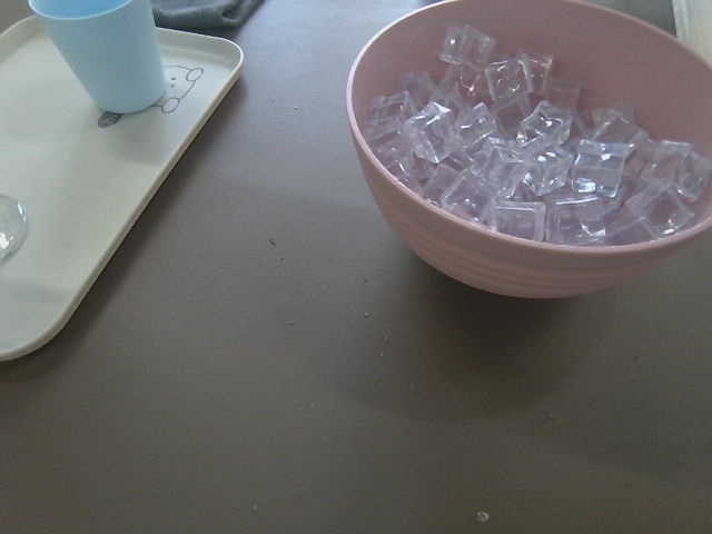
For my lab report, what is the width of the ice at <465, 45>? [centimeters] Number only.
1.9
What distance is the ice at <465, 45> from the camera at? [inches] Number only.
12.3
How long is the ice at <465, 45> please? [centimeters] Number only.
3.0
